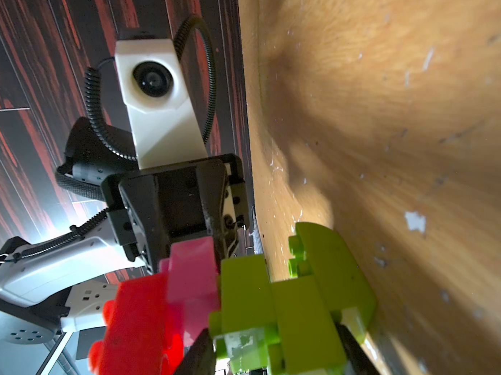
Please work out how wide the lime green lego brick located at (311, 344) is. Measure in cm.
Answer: 1.8 centimetres.
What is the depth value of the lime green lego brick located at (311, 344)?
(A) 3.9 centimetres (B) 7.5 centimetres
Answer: (B)
